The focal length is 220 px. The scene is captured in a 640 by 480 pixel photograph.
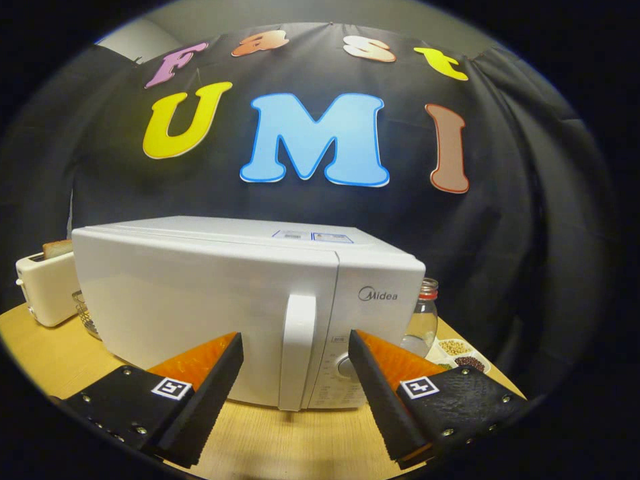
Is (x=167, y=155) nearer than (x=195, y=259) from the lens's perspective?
No

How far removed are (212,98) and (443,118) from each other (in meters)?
0.666

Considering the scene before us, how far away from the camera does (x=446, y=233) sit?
0.502 m

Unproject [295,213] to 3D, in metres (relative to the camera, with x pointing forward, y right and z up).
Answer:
(0.499, -0.056, 0.069)

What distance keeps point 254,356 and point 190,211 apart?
491 mm

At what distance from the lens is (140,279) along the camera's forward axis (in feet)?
0.451

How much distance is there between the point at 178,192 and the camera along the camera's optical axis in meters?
0.494

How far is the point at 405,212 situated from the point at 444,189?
135 millimetres

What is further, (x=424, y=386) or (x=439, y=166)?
(x=439, y=166)

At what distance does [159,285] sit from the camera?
0.139 m

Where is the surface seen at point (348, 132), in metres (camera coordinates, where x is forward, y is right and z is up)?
(0.464, 0.073, 0.293)

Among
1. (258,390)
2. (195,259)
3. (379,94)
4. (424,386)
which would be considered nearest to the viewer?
(424,386)

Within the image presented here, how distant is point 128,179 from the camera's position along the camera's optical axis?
1.552 feet

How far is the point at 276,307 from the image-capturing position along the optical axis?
0.480ft

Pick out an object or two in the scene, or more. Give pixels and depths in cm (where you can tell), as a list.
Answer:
- cream toaster [47,287]
- white microwave [212,293]: 14.2 cm
- wooden table [279,441]
- red cap [429,295]: 18.2 cm
- wire basket [86,314]
- round knob [344,365]: 15.6 cm

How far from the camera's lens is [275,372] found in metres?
0.162

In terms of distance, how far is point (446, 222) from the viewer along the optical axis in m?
0.498

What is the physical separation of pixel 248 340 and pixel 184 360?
2.76 inches
